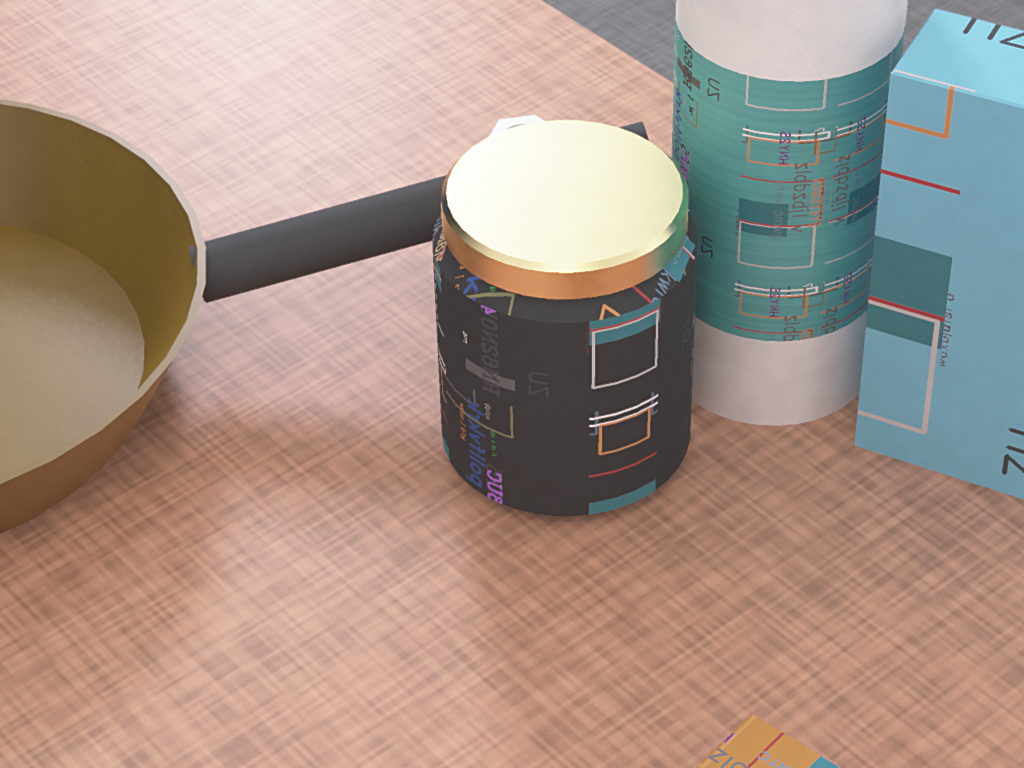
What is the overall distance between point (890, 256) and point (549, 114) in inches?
9.96

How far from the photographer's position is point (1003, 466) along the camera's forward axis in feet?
2.898

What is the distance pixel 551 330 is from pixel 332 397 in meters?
0.139

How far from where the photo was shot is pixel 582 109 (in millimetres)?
1068

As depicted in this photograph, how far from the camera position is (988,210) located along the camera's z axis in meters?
0.819

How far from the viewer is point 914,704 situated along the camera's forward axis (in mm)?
820

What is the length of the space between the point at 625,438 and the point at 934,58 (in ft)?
0.535

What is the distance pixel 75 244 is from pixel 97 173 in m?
0.030

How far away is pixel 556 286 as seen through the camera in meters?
0.816

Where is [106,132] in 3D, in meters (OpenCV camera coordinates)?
(-0.156, -0.097, 0.985)

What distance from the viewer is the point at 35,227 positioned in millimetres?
1005

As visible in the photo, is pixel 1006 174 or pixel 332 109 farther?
pixel 332 109

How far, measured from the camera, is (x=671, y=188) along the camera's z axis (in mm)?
840

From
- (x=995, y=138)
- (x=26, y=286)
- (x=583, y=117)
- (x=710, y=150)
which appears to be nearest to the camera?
(x=995, y=138)

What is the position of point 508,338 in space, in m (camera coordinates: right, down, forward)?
(-0.001, -0.015, 0.831)

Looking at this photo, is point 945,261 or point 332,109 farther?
point 332,109

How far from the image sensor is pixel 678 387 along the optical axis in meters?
0.868
